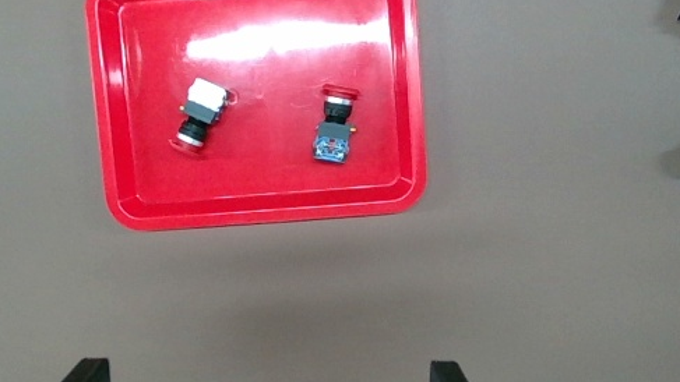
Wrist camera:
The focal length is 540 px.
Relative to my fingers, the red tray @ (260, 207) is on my left.
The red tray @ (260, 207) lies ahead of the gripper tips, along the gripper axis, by 39.7 centimetres.
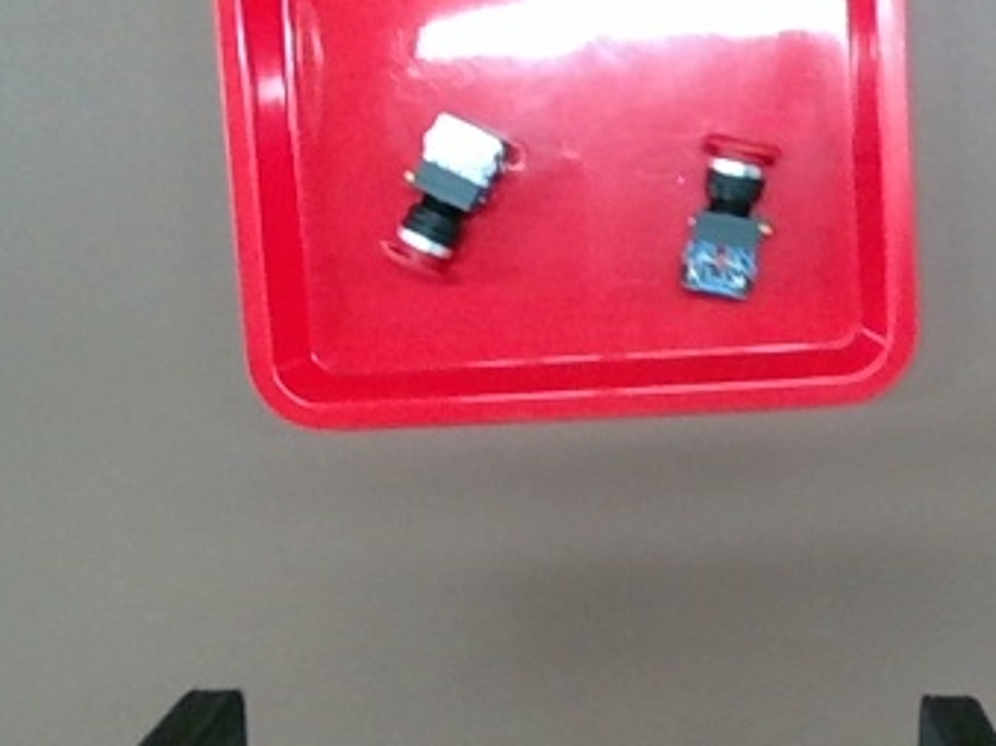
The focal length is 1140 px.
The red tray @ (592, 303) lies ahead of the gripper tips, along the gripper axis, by 42.2 centimetres.
